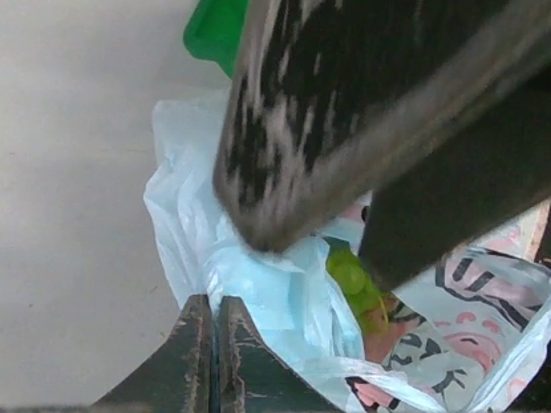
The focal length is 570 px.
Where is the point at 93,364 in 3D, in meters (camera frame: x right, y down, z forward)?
(-0.143, 0.123, 0.429)

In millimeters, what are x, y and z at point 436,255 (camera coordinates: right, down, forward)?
(39, 12, 142)

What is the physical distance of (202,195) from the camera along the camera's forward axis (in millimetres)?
171

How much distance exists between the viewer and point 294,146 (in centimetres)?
6.9

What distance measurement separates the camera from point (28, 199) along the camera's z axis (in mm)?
520

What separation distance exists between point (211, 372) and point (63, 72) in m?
0.545

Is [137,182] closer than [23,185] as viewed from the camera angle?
Yes

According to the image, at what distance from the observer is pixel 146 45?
0.548 metres

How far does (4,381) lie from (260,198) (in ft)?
1.519

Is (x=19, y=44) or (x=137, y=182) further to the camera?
(x=19, y=44)

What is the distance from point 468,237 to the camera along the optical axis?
0.140 m

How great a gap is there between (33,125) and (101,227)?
157 mm

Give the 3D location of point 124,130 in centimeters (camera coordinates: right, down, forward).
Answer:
(-13.9, -6.9, 51.4)

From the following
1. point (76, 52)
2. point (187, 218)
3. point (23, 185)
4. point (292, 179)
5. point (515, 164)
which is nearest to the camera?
point (292, 179)

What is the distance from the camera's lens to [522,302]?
0.203 metres

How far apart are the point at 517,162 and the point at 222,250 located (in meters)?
0.079

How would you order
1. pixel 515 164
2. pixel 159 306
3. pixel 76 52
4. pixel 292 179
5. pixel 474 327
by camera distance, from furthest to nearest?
pixel 76 52, pixel 159 306, pixel 474 327, pixel 515 164, pixel 292 179

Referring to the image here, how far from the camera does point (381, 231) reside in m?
0.146

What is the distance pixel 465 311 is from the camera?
205mm

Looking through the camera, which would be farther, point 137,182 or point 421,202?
point 137,182

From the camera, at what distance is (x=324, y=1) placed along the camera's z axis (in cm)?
6.9

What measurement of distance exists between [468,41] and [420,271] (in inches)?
3.59

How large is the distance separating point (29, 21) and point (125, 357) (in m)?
0.412
